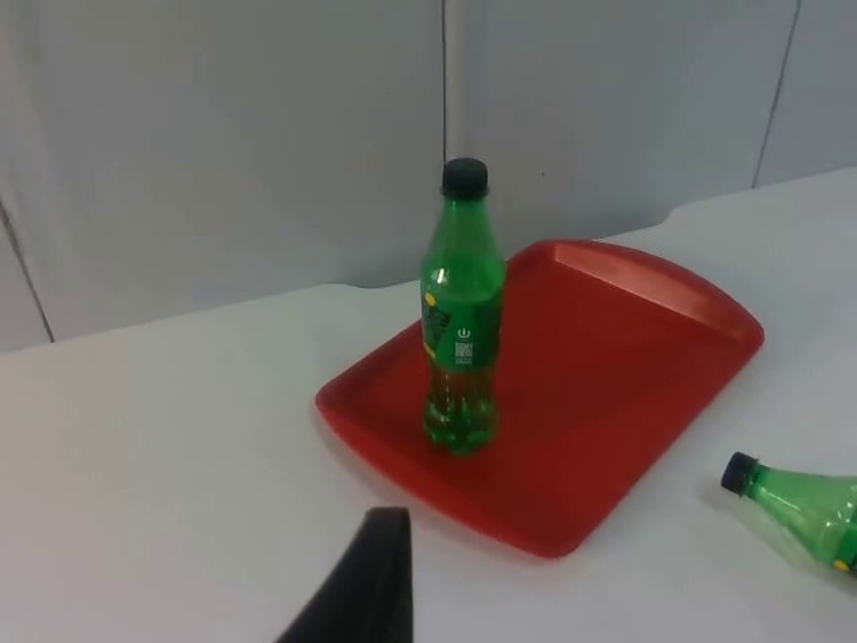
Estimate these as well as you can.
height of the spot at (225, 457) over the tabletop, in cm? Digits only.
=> 0.0
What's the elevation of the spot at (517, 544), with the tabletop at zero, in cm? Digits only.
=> 1.7
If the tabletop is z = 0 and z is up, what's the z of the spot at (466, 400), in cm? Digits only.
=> 5.7
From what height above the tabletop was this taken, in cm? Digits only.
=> 48.0
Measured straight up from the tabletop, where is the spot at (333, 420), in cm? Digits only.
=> 2.0
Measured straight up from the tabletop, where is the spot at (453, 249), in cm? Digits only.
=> 18.9
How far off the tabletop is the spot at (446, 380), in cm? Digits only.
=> 7.9
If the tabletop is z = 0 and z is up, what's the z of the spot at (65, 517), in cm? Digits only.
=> 0.0
